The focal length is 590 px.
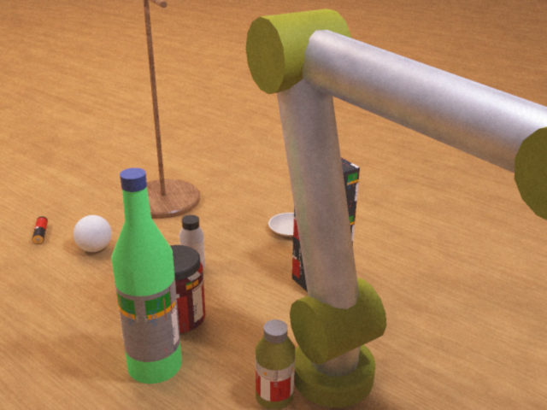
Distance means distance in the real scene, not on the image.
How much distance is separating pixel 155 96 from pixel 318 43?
22.57 inches

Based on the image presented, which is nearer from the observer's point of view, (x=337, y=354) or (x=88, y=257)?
(x=337, y=354)

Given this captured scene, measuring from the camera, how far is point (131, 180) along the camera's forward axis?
0.68m

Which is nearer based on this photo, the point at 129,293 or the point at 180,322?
the point at 129,293

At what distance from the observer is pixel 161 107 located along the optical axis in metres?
1.76

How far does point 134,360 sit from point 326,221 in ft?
1.06

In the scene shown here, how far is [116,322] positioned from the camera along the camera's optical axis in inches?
36.09

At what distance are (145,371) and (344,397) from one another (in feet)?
0.87

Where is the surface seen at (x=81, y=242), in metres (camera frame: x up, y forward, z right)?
(-0.066, 1.050, -0.341)

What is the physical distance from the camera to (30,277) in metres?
1.02

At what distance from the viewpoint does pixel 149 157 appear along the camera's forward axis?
1449mm

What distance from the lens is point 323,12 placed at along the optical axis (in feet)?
2.24

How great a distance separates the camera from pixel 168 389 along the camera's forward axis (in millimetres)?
800

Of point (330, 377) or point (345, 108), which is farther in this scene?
point (345, 108)

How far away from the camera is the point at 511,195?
4.264 feet

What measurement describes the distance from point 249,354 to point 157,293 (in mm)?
193

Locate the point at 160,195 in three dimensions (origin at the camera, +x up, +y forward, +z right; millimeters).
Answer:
(21, 1251, -239)

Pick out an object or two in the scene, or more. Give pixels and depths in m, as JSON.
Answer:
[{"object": "ball", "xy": [92, 233], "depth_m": 1.047}]
